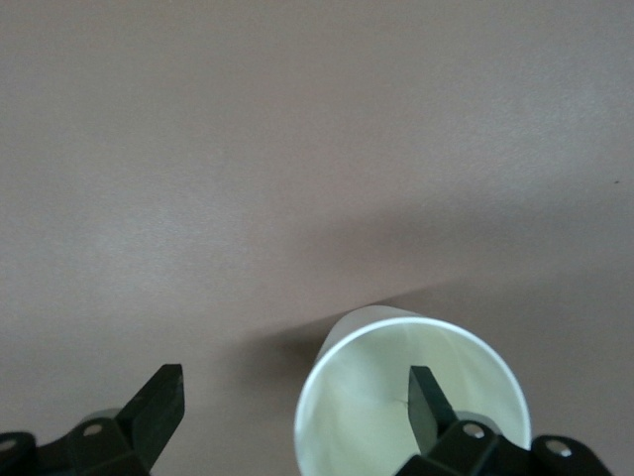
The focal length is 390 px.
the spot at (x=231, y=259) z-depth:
8 in
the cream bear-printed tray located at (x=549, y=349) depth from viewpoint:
not in frame
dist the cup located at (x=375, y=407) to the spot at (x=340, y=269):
3 in
